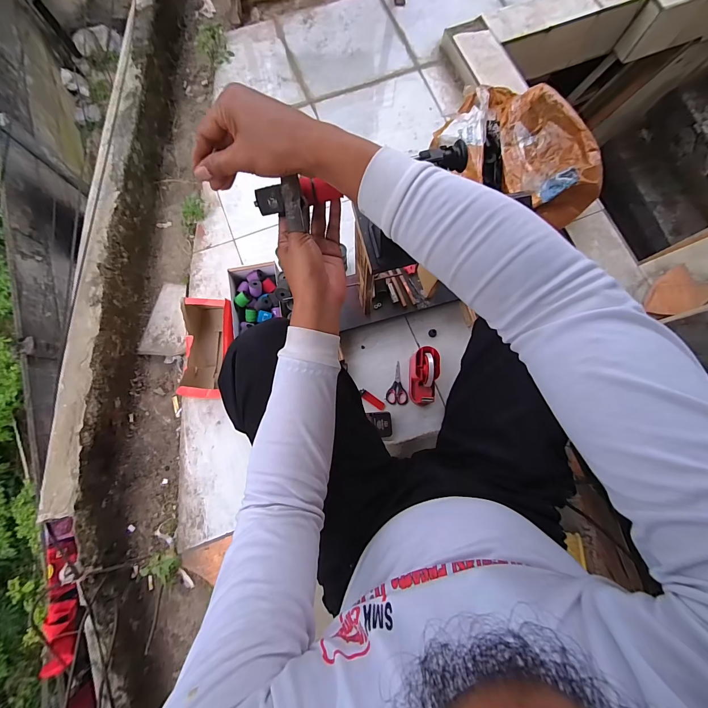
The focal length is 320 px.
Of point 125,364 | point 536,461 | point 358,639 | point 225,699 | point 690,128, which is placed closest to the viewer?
point 225,699

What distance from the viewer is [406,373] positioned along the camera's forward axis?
36.35 inches

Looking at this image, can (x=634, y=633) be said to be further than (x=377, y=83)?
No

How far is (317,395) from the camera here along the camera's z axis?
15.75 inches

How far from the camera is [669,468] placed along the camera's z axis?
182mm

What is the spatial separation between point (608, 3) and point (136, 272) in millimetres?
1856

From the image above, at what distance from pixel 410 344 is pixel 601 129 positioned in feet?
5.889

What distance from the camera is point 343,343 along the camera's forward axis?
927 mm

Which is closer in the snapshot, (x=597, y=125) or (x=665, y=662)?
(x=665, y=662)

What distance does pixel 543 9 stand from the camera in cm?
109.5

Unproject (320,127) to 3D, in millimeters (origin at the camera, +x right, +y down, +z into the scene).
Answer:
(-30, -203, 290)

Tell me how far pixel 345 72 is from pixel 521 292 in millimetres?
1296

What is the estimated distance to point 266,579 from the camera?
303mm

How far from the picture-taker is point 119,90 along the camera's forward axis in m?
0.984

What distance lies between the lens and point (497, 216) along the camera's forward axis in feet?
0.860

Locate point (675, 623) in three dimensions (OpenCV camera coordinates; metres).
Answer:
(0.160, 0.134, 0.160)

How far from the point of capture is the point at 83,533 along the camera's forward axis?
788mm

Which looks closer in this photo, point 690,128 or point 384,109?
point 384,109

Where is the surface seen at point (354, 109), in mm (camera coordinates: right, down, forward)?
(3, -835, 1105)

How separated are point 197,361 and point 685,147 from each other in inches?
100.92

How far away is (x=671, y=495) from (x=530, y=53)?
1.549 metres

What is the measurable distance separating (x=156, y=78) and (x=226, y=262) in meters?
0.701

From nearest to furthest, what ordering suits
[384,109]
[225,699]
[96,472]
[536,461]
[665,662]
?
[665,662] → [225,699] → [536,461] → [96,472] → [384,109]
